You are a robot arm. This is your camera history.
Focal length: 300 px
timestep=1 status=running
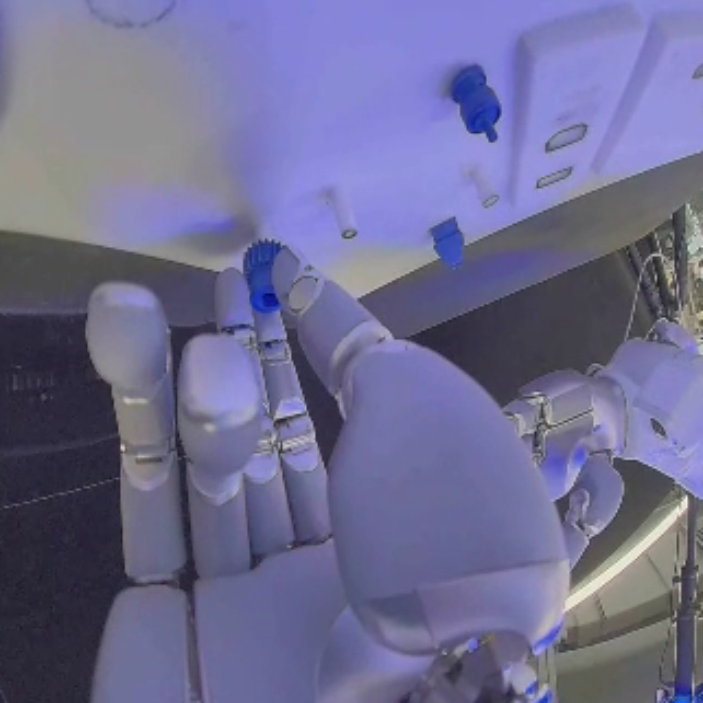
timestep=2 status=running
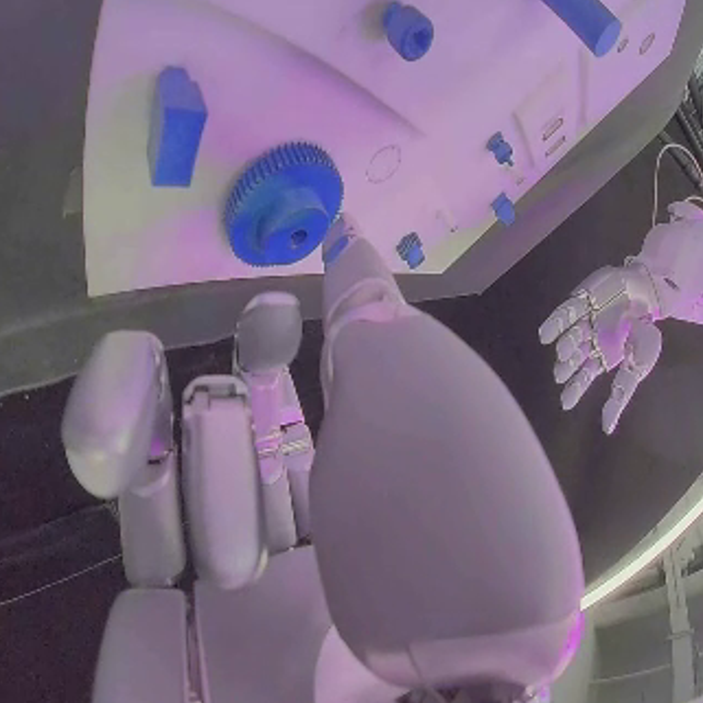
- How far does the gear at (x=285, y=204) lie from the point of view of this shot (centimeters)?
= 12.1
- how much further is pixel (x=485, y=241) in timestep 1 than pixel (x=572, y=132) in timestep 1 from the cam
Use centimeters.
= 14.2
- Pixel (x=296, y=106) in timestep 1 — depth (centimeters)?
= 8.2
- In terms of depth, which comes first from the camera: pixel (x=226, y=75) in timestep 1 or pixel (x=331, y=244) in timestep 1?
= pixel (x=226, y=75) in timestep 1
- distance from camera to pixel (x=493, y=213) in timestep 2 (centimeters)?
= 31.8
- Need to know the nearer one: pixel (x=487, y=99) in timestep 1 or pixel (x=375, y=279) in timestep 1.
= pixel (x=487, y=99) in timestep 1
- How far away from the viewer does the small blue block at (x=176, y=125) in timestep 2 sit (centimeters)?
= 6.2
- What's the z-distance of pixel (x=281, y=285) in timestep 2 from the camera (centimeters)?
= 21.1
